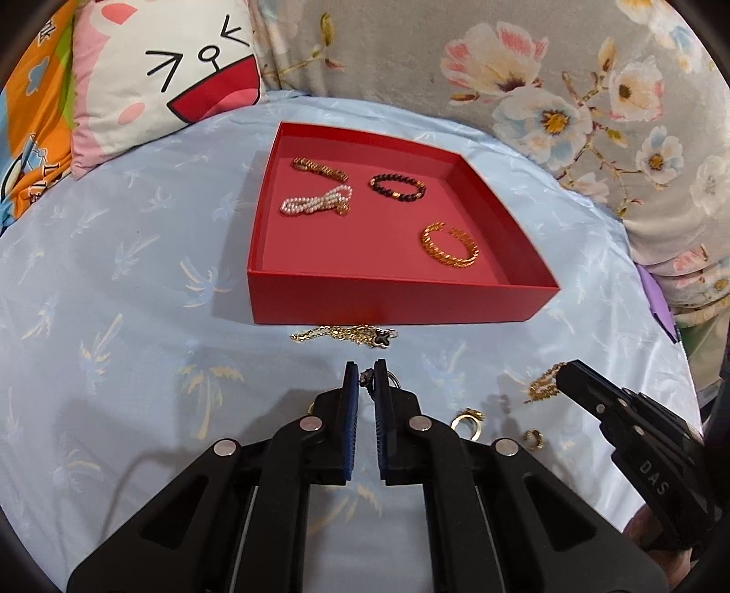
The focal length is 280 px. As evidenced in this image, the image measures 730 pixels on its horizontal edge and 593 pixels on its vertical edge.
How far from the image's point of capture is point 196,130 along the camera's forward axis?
31.4 centimetres

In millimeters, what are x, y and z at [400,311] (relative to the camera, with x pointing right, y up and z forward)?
(23, -10, 182)

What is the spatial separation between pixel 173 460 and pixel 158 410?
3.0cm

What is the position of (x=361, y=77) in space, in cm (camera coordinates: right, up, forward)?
(-0.7, 42.0, 41.9)

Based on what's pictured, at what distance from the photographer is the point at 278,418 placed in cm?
13.9

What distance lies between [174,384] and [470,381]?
19.5 centimetres

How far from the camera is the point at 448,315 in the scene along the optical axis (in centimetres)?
19.8

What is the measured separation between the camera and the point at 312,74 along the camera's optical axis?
421 millimetres

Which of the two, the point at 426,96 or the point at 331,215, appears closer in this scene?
the point at 331,215

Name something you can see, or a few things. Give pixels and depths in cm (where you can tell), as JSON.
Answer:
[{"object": "pale blue cloth", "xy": [136, 283], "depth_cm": 15.8}, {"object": "red tray", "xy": [402, 303], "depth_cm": 17.4}, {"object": "black bead bracelet", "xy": [397, 187]}, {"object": "gold cuff", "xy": [450, 246], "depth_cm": 27.3}, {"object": "white pearl strand", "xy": [315, 203]}]

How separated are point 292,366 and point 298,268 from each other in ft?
0.252

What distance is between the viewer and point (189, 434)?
117mm

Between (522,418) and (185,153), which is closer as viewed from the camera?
(522,418)

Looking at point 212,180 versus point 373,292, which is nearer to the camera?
point 373,292

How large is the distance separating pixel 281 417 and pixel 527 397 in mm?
182

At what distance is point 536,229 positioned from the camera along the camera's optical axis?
367 millimetres

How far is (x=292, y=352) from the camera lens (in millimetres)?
166

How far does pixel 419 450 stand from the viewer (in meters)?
0.071
